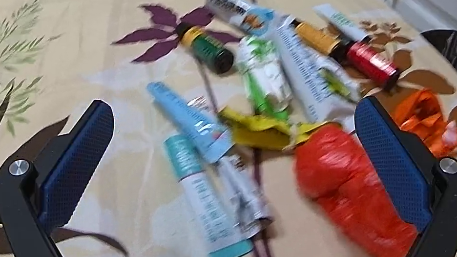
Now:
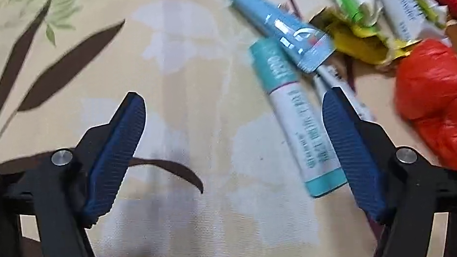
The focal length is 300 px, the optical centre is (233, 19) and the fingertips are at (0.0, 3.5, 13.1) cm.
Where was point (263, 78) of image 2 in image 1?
[176, 168]
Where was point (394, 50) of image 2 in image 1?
[297, 135]
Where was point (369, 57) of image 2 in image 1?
[272, 143]
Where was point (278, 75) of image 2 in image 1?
[185, 167]
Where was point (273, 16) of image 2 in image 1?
[183, 115]
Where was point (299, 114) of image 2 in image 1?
[201, 199]
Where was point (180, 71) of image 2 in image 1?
[111, 162]
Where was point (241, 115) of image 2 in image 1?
[158, 199]
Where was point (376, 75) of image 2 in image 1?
[282, 158]
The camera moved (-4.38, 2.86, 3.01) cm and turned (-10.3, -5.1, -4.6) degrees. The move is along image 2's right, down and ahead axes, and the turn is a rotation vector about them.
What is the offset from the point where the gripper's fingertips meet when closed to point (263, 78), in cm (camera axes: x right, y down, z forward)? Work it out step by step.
In image 1: (176, 168)
Lens distortion: too large to triangulate
Estimated depth ≈ 15.9 cm
Right of the camera = (x − centre x) × depth ÷ focal length = (263 − 233) × 15.9 ÷ 300 = 1.6 cm
Down from the camera = (y − centre y) × depth ÷ focal length = (78 − 19) × 15.9 ÷ 300 = 3.1 cm
Offset = (right, down, depth) − fingertips = (1.6, 3.1, 15.9) − (0.0, 3.5, 13.1) = (1.6, -0.4, 2.8) cm
Between the fingers? no
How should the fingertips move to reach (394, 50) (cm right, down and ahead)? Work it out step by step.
In image 1: (297, 135)
Lens distortion: too large to triangulate
Estimated depth ≈ 16.3 cm
Right of the camera ≈ 9.8 cm
Down from the camera ≈ 1.9 cm
Offset = (right, down, depth) − fingertips = (9.8, 1.9, 16.3) − (0.0, 3.5, 13.1) = (9.8, -1.6, 3.2) cm
Between the fingers? no
